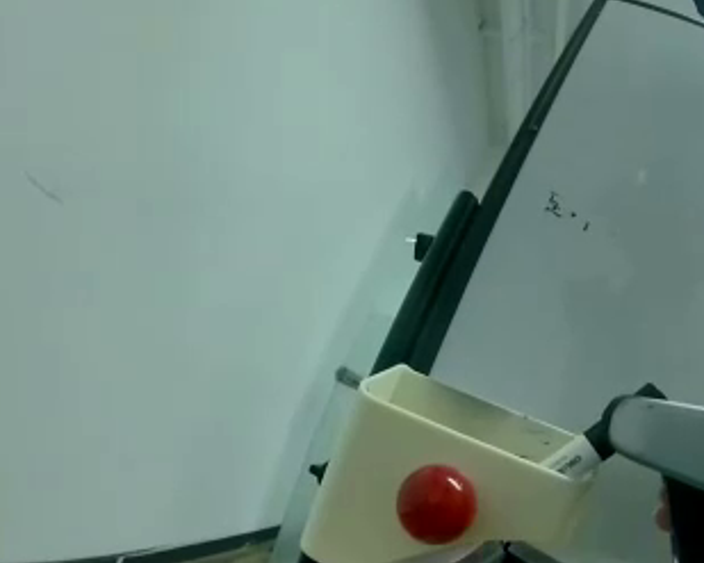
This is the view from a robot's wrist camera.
shallower of the red magnet at (436, 504) and the spot at pixel (347, 443): the red magnet at (436, 504)
camera depth of the spot at pixel (511, 80): 226cm
the storage bin at (370, 472) depth from viewpoint: 14cm
the spot at pixel (397, 297) camera distance: 222cm
the spot at pixel (465, 272) z-depth: 27cm
the spot at pixel (545, 388) range from camera: 21cm
the spot at pixel (240, 343) camera distance: 150cm
the red magnet at (436, 504) to the spot at pixel (561, 317) straight line: 19cm
